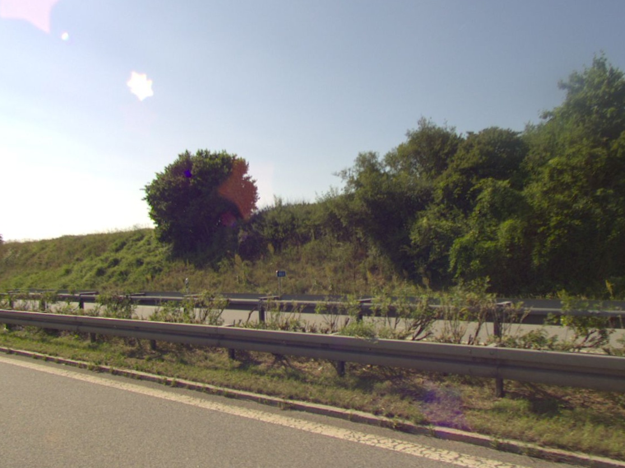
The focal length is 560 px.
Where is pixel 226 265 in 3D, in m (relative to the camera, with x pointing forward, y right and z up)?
(34.50, -5.37, -1.89)

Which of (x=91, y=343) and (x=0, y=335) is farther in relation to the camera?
(x=0, y=335)

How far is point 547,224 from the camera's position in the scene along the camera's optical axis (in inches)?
846

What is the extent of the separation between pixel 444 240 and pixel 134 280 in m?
24.3

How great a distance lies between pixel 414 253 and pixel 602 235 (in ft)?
24.2

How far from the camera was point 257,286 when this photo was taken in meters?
31.1

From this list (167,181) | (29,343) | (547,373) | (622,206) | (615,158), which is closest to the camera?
(547,373)

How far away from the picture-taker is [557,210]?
21.6 meters

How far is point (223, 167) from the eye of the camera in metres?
40.5

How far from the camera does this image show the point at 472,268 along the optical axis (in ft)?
74.4

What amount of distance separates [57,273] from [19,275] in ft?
28.5

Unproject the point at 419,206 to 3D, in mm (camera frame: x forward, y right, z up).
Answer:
(26958, 4995, 1255)

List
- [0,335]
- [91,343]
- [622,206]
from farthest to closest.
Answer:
1. [622,206]
2. [0,335]
3. [91,343]

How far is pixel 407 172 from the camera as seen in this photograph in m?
29.4

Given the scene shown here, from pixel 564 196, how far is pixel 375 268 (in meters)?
9.03

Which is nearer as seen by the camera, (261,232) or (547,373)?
(547,373)

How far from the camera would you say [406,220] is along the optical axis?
26425 millimetres

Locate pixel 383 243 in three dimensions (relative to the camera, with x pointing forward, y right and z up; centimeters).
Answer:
(2713, 337, -44)

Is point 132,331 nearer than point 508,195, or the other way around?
point 132,331

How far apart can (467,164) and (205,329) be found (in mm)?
18982

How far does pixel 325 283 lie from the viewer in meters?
28.5

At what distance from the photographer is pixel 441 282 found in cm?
2452

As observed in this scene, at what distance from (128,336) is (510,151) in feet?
64.2
